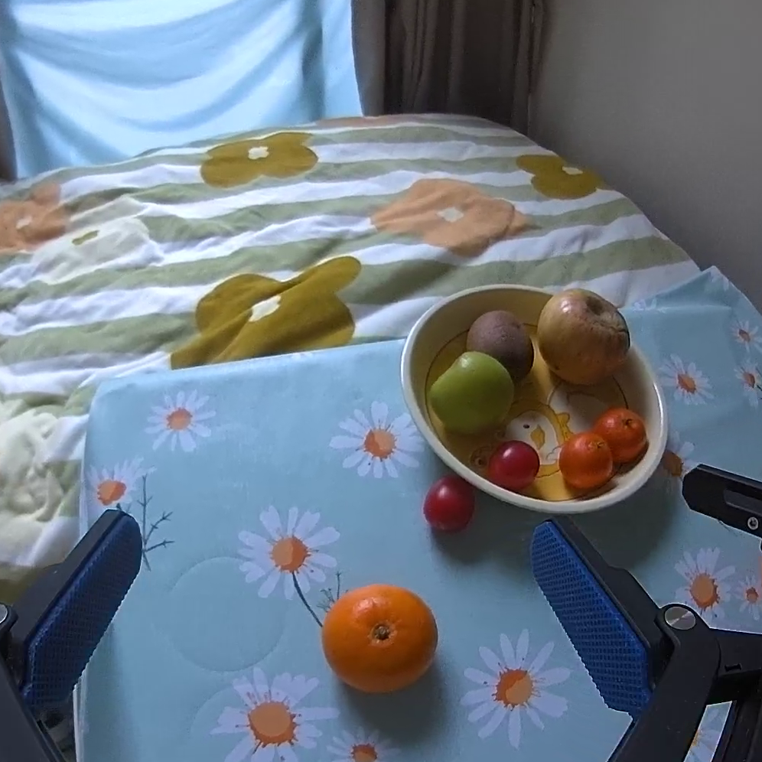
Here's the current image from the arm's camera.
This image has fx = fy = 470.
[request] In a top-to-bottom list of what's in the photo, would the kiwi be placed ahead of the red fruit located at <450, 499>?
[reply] yes
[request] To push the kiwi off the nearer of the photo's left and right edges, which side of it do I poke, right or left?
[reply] left
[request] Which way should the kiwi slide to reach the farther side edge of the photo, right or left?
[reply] left
